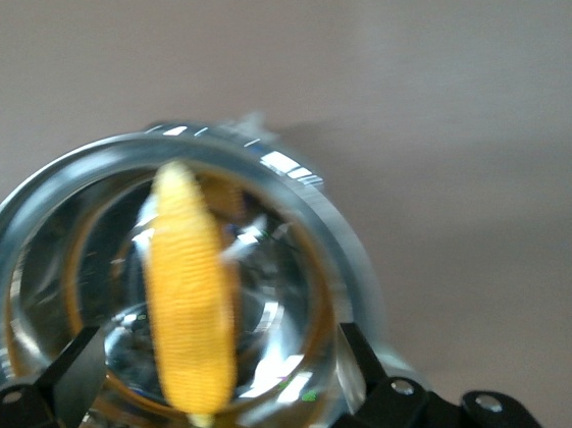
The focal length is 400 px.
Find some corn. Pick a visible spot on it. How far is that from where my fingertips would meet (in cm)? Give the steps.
Where the fingertips would meet: at (223, 330), depth ≈ 16.4 cm
Corn: at (188, 298), depth ≈ 19.6 cm
Forward = object depth − fingertip depth = 19.6 − 16.4 = 3.2 cm
Right of the fingertips ≈ -1.9 cm
Down from the fingertips ≈ -0.5 cm
Total distance = √(forward² + right² + down²) = √(3.2² + (-1.9)² + (-0.5)²) = 3.8 cm
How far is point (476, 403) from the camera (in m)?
0.096
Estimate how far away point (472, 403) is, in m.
0.096
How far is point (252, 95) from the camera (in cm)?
33.7
